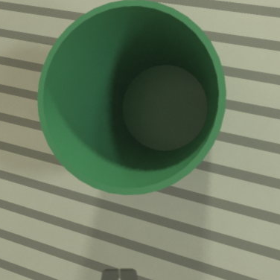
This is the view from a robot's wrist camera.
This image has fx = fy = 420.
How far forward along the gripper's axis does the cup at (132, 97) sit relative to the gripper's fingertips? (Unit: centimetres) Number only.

16.6

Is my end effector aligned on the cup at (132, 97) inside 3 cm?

No

